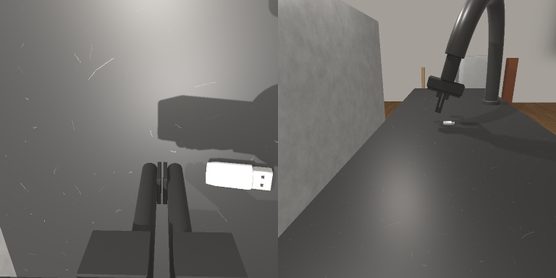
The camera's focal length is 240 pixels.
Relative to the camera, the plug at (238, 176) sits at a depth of 146 mm.
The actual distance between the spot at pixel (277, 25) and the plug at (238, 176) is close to 89 mm.
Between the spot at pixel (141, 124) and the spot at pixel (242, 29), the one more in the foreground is the spot at pixel (242, 29).
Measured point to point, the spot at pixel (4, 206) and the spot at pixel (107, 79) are 191 mm apart.
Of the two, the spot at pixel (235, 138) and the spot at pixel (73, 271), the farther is the spot at pixel (73, 271).
